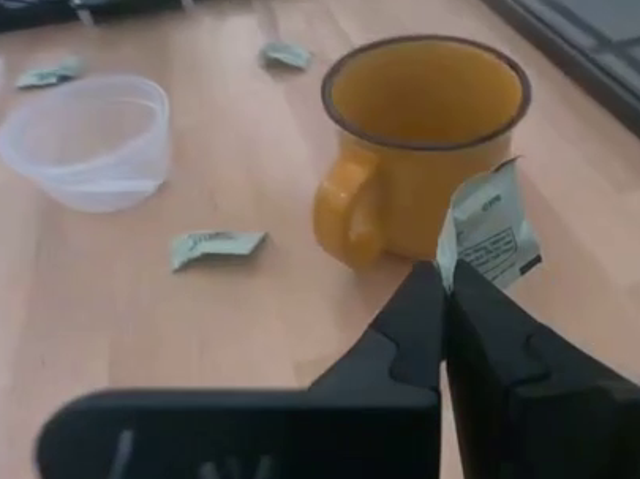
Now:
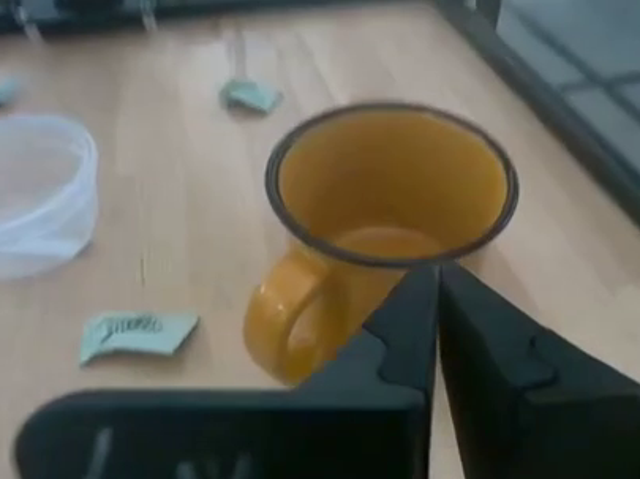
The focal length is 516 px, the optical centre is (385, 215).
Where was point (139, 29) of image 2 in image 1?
[178, 7]
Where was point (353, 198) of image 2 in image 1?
[390, 121]
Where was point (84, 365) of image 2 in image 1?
[177, 271]
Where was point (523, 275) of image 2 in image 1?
[541, 185]
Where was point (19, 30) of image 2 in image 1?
[73, 16]
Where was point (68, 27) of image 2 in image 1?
[116, 9]
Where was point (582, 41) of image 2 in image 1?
[591, 7]
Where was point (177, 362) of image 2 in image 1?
[254, 260]
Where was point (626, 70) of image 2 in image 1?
[638, 32]
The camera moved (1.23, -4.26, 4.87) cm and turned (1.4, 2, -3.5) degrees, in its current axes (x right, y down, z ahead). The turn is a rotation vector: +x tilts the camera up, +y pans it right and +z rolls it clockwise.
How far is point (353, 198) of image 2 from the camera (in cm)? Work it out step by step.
Match in image 1: (390, 121)
Lens distortion: small
With the camera's turn undone = (390, 121) rotated by (-1.4, -2, 3.5) degrees = (377, 134)
Shift in y = 134 - 198 = -64 px
Pixels from centre = 134 - 215 = -81 px
Depth = (focal length × move down - pixels from centre × move ahead) / shift = (516 × (-4.26) - (-81) × 4.87) / (-64) = (-2198.16 - (-394.47)) / (-64) = -1803.69 / (-64) = 28.2 cm
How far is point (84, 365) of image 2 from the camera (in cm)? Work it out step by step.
Match in image 1: (177, 271)
Lens distortion: small
With the camera's turn undone = (177, 271) rotated by (-1.4, -2, 3.5) degrees = (152, 271)
Shift in y = 271 - 365 = -94 px
Pixels from centre = 271 - 215 = 56 px
Depth = (focal length × move down - pixels from centre × move ahead) / shift = (516 × (-4.26) - 56 × 4.87) / (-94) = (-2198.16 - 272.72) / (-94) = -2470.88 / (-94) = 26.3 cm
